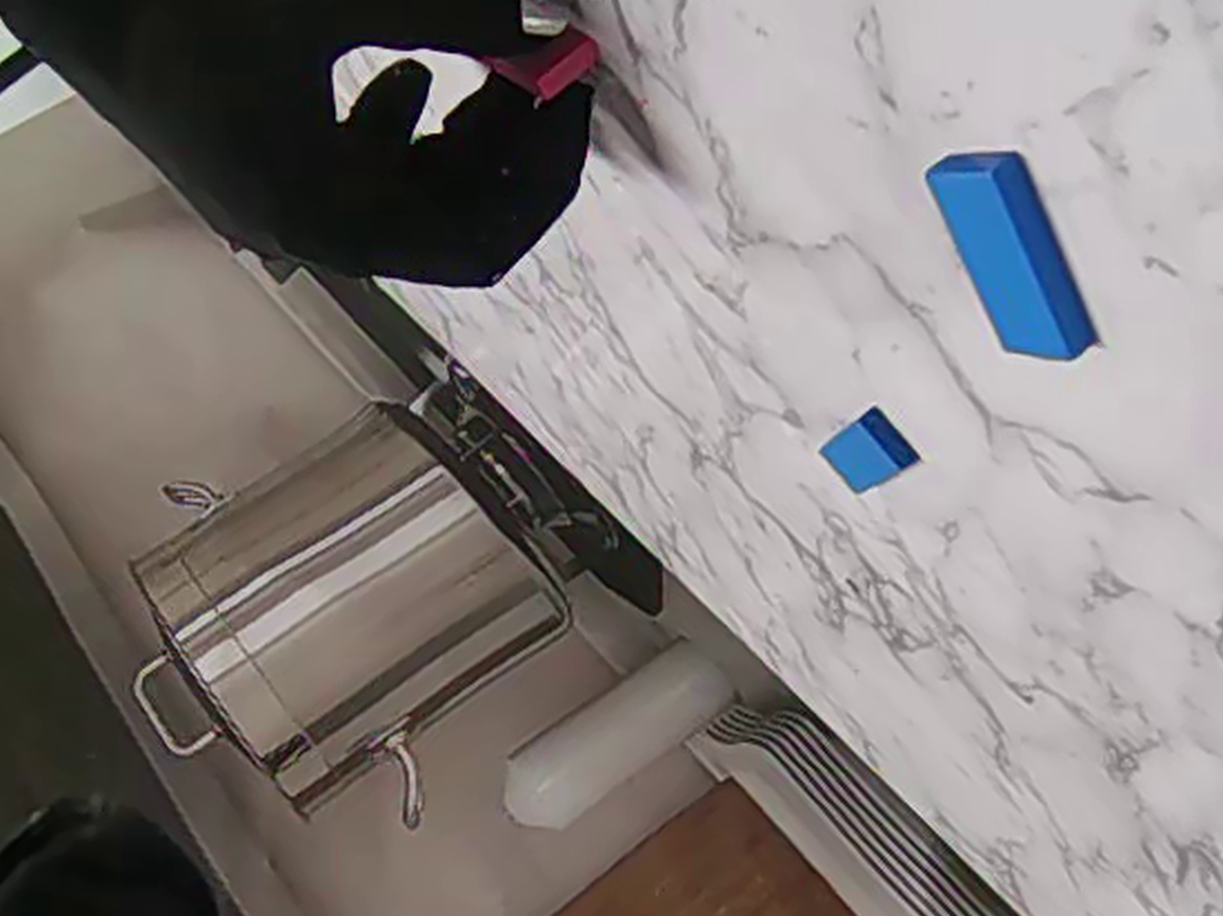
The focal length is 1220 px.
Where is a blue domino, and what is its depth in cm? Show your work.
Pixel: (981, 183)
Endpoints: (967, 153), (1063, 359)
Span in pixels = √((1063 - 967)² + (359 - 153)²) = 227 px
Actual span ≈ 4.5 cm
Distance = focal length · actual span / span in pixels = 1220 · 4.5 / 227 = 24.2 cm
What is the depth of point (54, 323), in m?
1.055
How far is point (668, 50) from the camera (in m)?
0.299
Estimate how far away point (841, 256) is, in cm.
30.2
